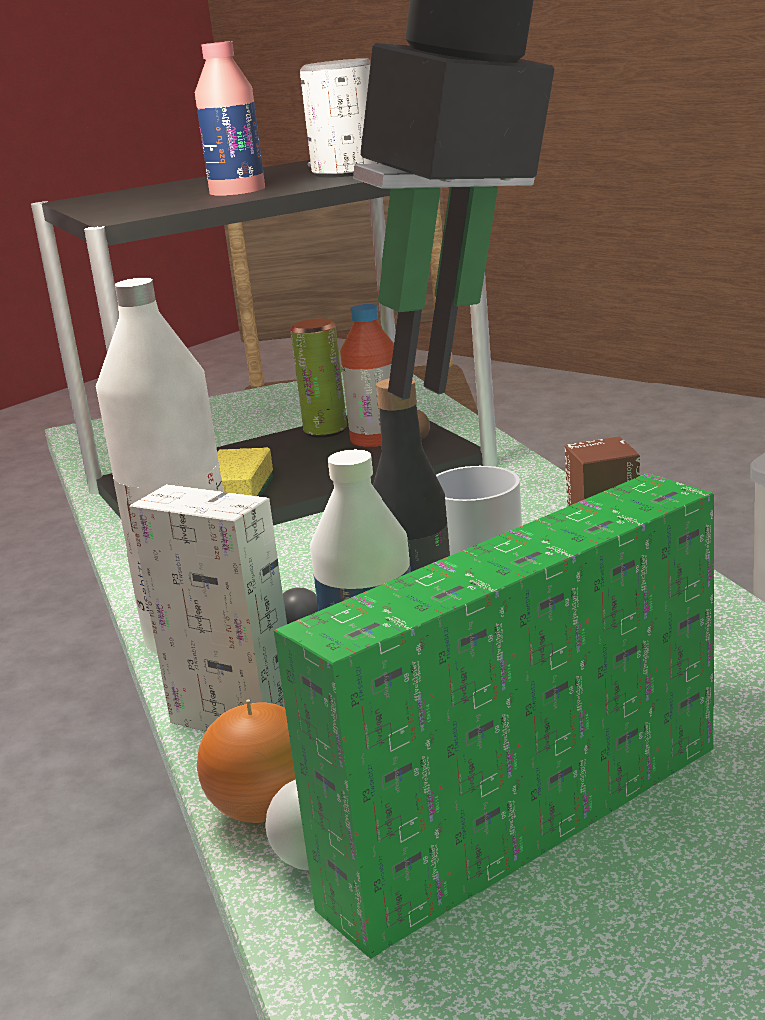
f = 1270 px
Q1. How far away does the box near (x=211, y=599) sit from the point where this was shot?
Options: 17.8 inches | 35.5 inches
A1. 35.5 inches

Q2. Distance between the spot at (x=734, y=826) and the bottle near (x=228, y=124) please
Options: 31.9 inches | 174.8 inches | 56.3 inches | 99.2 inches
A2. 31.9 inches

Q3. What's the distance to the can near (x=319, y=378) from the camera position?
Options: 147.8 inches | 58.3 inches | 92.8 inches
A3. 58.3 inches

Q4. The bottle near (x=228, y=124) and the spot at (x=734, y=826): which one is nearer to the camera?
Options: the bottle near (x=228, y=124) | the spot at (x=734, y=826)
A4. the spot at (x=734, y=826)

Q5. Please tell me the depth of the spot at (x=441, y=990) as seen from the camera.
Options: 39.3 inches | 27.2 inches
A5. 27.2 inches

